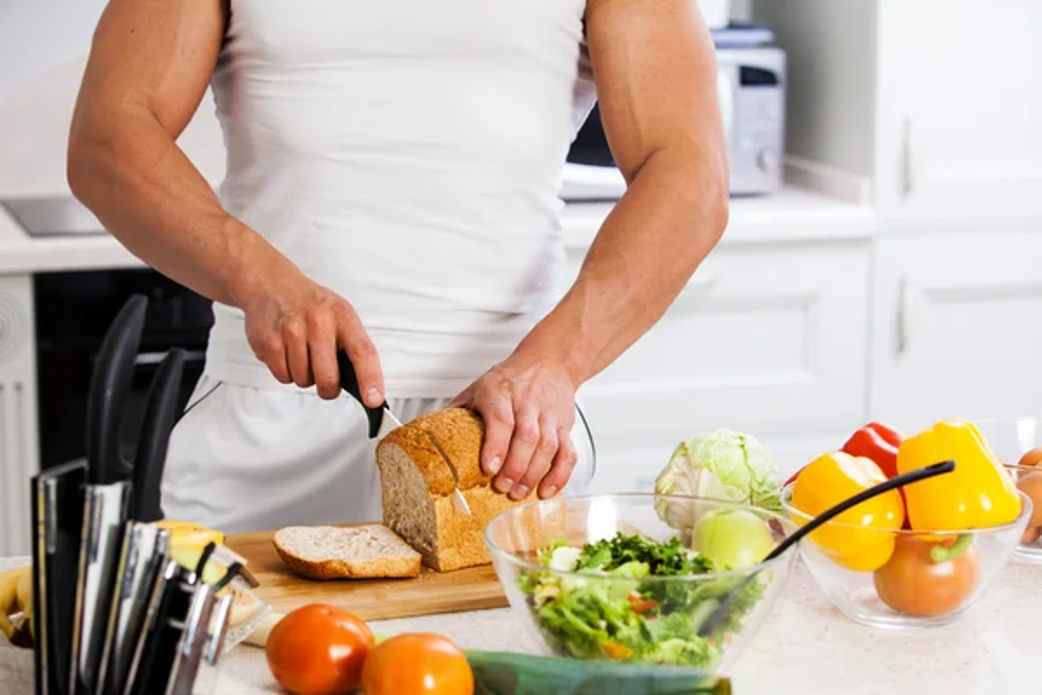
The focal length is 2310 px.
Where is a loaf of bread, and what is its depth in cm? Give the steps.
Pixel: (436, 485)
Edges: (424, 416), (455, 569)
Span in pixels = √((455 − 424)² + (569 − 416)²) = 156 px
Real span ≈ 13.8 cm
Depth = focal length × real span ÷ span in pixels = 2310 × 13.8 ÷ 156 = 204.3 cm
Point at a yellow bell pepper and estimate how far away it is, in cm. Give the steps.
Pixel: (961, 485)
Edges: (909, 438), (1009, 522)
Span in pixels = √((1009 − 909)² + (522 − 438)²) = 131 px
Real span ≈ 10.5 cm
Depth = focal length × real span ÷ span in pixels = 2310 × 10.5 ÷ 131 = 185.2 cm
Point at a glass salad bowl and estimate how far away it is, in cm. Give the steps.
Pixel: (641, 574)
Edges: (495, 570), (784, 581)
Span in pixels = √((784 − 495)² + (581 − 570)²) = 289 px
Real span ≈ 21.7 cm
Depth = focal length × real span ÷ span in pixels = 2310 × 21.7 ÷ 289 = 173.4 cm
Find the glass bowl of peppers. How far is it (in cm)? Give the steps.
Pixel: (909, 523)
Edges: (801, 544), (1032, 503)
Span in pixels = √((1032 − 801)² + (544 − 503)²) = 235 px
Real span ≈ 18.8 cm
Depth = focal length × real span ÷ span in pixels = 2310 × 18.8 ÷ 235 = 184.8 cm
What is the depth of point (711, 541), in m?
1.84
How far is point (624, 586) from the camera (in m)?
1.69
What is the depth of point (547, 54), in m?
2.29
